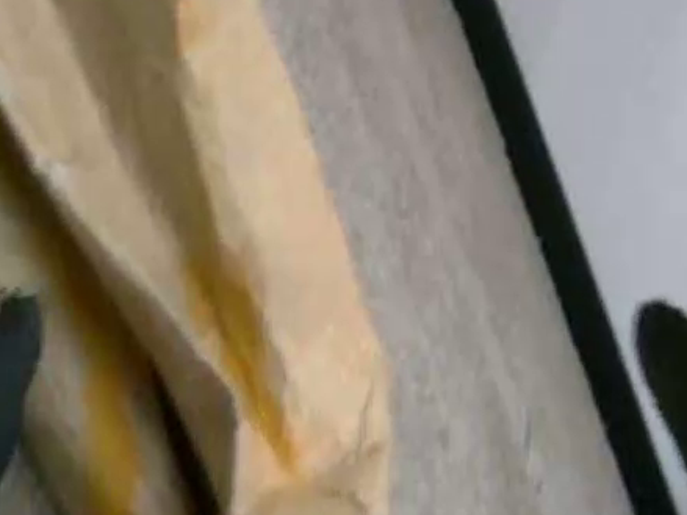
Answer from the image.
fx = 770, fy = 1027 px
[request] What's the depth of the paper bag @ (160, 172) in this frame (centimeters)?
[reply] 17.6
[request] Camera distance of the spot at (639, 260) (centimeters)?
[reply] 92.0
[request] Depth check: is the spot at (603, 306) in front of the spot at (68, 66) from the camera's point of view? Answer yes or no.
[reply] No.
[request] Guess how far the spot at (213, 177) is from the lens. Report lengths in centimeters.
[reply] 17.6
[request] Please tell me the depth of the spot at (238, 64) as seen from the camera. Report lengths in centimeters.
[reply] 18.0
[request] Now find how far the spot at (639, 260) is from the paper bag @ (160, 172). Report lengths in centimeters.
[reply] 83.8
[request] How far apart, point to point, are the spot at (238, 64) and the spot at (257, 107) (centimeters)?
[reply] 0.9
